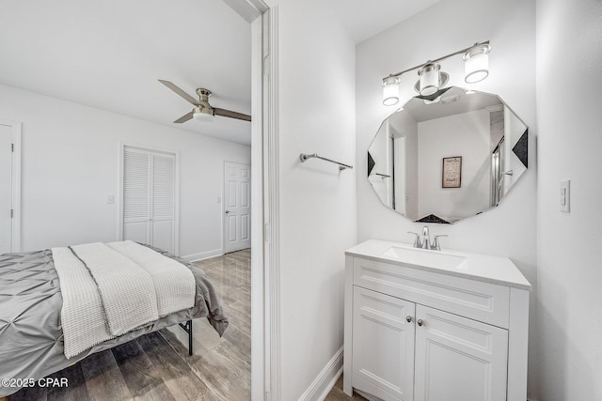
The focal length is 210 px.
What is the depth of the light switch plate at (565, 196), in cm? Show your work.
Endpoints: (565, 180), (565, 212)
Real size ≈ 12.4 cm
Size in the image = 212 − 180 = 32 px
Depth = focal length × real size ÷ size in the image = 210 × 12.4 ÷ 32 = 81.4 cm
